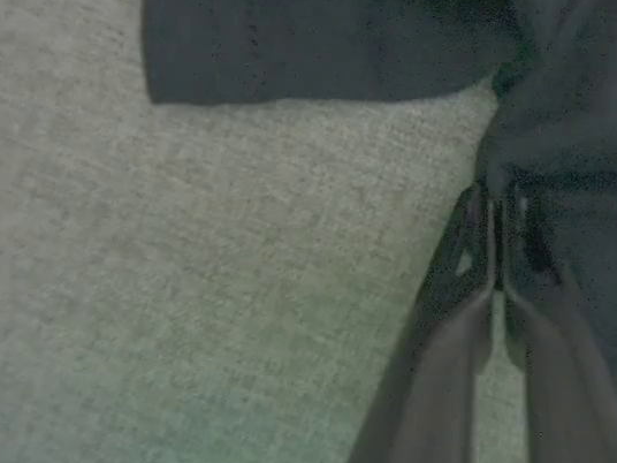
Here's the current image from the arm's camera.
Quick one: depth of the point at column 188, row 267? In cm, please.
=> About 12.2cm.
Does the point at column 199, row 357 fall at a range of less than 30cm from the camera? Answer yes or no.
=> Yes.
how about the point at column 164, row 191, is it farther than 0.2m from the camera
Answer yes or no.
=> No.
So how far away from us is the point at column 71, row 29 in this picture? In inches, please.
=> About 5.0in.
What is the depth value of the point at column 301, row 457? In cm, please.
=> About 11.9cm.
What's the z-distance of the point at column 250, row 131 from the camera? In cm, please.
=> About 11.9cm.
